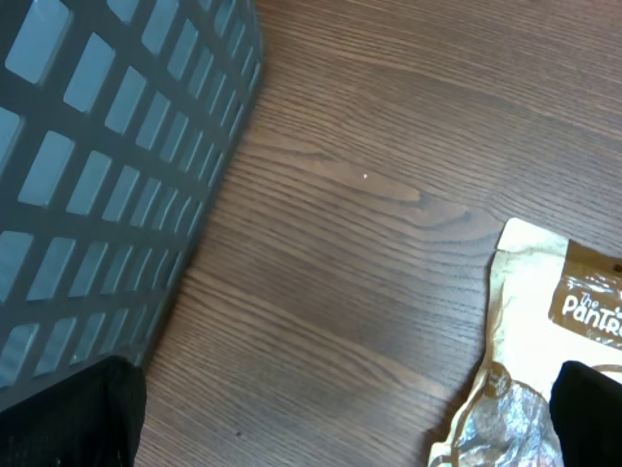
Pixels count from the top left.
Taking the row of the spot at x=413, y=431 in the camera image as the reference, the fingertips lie above it.
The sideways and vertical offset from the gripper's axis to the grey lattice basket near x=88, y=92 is 0.089 m to the left and 0.052 m up.
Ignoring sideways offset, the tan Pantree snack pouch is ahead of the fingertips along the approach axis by 0.154 m.
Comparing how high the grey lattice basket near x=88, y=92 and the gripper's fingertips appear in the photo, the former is higher.
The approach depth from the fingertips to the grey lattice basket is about 0.086 m.
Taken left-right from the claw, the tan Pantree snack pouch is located 0.166 m to the right.
